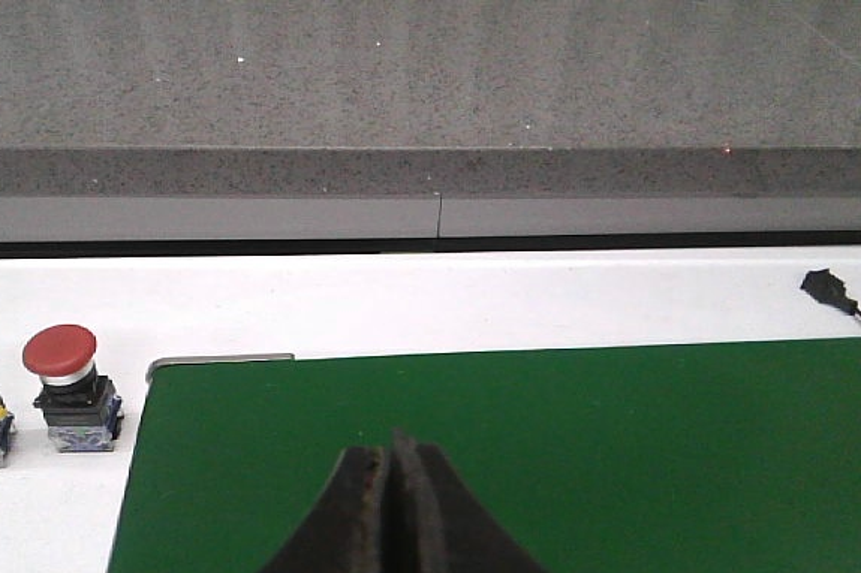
Q1. Would a block dropped immediately to the image-left of the green conveyor belt near 649,470 crowd the space between the green conveyor belt near 649,470 and the red button near 60,350?
(A) no (B) yes
A1. (B) yes

Q2. After turning the picture upside down, would the green conveyor belt near 649,470 end up nearer the bottom edge than the red button near 60,350?
(A) no (B) yes
A2. (A) no

Q3. To make space for a caption beside the red button near 60,350, away from the green conveyor belt near 649,470, should the image be padded on the left or right edge?
(A) left (B) right
A3. (A) left

Q4. If you crop this photo from the top edge downward, is the green conveyor belt near 649,470 the last of the two to be cut away, compared with the red button near 60,350?
(A) no (B) yes
A4. (B) yes

